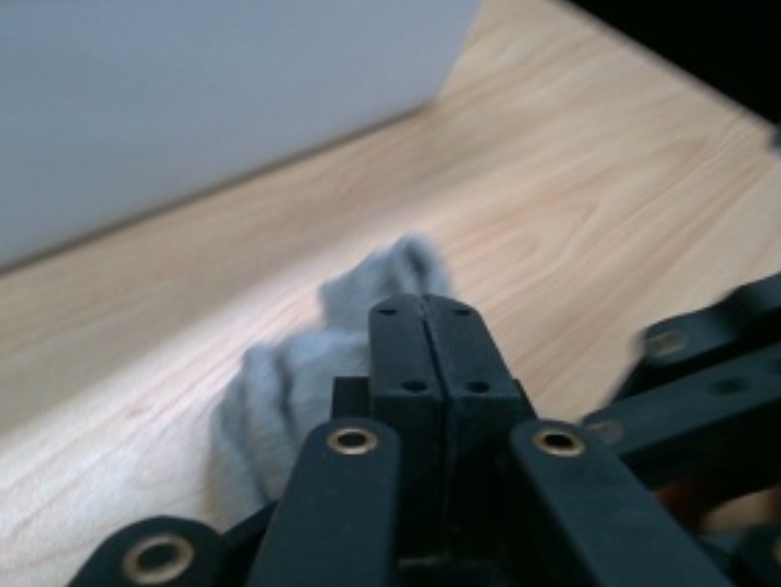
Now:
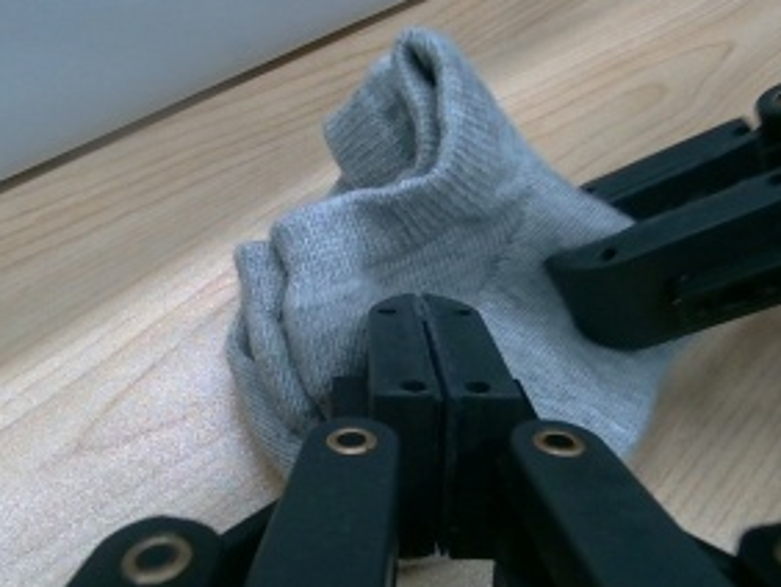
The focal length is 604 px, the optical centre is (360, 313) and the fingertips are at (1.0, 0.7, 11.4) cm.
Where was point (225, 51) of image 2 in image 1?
[158, 188]
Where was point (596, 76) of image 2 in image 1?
[483, 226]
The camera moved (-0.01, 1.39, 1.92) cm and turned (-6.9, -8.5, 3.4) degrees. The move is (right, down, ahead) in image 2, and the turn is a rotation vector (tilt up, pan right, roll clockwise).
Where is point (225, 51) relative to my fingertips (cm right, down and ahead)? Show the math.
In image 1: (158, 188)
Lens distortion: small
Corrected for the turn = (158, 188) rotated by (6.9, 8.5, -3.4) degrees = (240, 126)
Parallax in y = 126 − 51 = 75 px
Pixels from centre = 126 − 313 = -187 px
Depth = (focal length × move down − pixels from centre × move ahead) ÷ parallax = (604 × 1.39 − (-187) × 1.92) ÷ 75 = (839.56 − (-359.04)) ÷ 75 = 1198.6 ÷ 75 = 16.0 cm
Right of the camera = (x − centre x) × depth ÷ focal length = (225 − 360) × 16.0 ÷ 604 = -3.6 cm
Down from the camera = (y − centre y) × depth ÷ focal length = (51 − 313) × 16.0 ÷ 604 = -6.9 cm
Offset = (right, down, depth) − fingertips = (-3.6, -6.9, 16.0) − (1.0, 0.7, 11.4) = (-4.6, -7.6, 4.6) cm
Between the fingers? no
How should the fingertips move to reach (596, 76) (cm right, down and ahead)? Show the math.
In image 1: (483, 226)
Lens distortion: small
Corrected for the turn = (483, 226) rotated by (6.9, 8.5, -3.4) degrees = (577, 134)
Parallax in y = 134 − 76 = 58 px
Pixels from centre = 134 − 313 = -179 px
Depth = (focal length × move down − pixels from centre × move ahead) ÷ parallax = (604 × 1.39 − (-179) × 1.92) ÷ 58 = (839.56 − (-343.68)) ÷ 58 = 1183.24 ÷ 58 = 20.4 cm
Right of the camera ≈ 8.0 cm
Down from the camera ≈ -8.1 cm
Offset = (right, down, depth) − fingertips = (8.0, -8.1, 20.4) − (1.0, 0.7, 11.4) = (7.0, -8.8, 9.0) cm
Between the fingers? no
